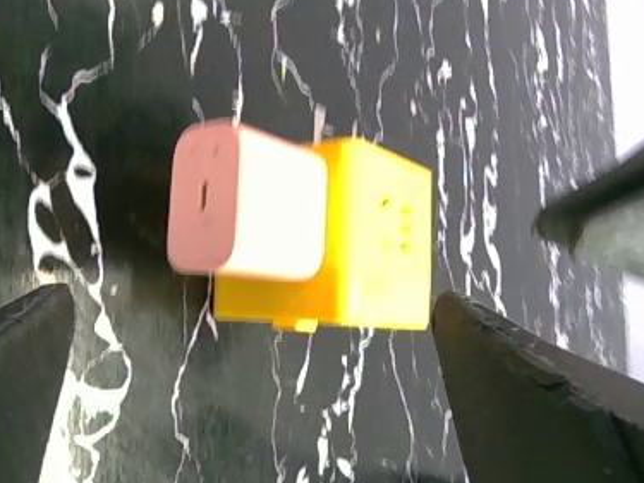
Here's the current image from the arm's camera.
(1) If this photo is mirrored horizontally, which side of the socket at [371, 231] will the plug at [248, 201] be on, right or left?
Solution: right
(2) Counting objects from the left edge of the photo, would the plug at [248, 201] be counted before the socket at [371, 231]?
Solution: yes
